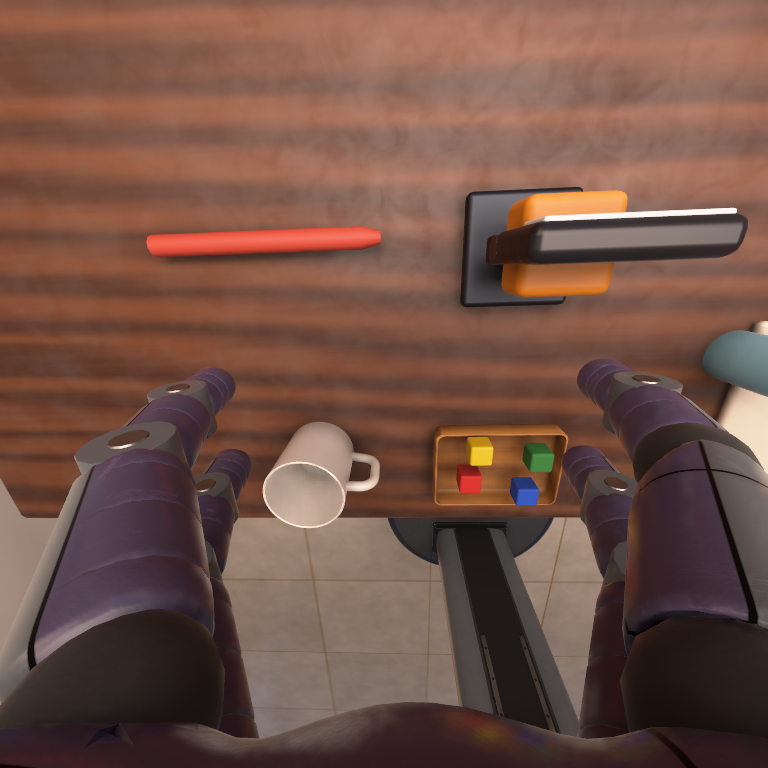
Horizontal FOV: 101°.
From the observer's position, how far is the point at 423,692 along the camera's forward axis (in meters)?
1.947

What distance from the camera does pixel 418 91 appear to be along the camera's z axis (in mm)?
286

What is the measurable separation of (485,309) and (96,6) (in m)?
0.447

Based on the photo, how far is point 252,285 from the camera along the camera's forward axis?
0.354 meters

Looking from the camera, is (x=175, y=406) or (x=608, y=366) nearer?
(x=175, y=406)

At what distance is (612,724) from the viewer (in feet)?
0.202

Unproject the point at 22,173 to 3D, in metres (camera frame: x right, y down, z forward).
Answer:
(-0.370, -0.216, 0.321)

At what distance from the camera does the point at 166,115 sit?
11.79 inches

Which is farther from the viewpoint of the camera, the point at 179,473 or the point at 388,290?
the point at 388,290

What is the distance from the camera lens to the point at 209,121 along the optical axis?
300mm

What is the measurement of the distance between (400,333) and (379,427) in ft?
0.421

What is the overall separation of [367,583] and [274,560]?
487 mm

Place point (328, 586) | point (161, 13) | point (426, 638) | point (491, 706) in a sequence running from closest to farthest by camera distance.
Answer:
point (161, 13) → point (491, 706) → point (328, 586) → point (426, 638)

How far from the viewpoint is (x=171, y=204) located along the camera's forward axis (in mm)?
327

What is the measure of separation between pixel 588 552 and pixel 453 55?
186.1cm

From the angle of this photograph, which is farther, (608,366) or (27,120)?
(27,120)

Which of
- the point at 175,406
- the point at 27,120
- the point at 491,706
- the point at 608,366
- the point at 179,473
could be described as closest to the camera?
the point at 179,473

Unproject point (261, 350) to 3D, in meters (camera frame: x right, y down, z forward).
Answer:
(-0.149, -0.041, 0.381)

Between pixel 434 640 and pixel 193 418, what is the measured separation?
2214 mm

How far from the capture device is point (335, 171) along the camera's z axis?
311 mm

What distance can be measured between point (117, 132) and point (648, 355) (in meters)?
0.611

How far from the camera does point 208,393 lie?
12.2cm

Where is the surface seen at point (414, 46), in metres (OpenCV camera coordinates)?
(0.027, -0.296, 0.275)
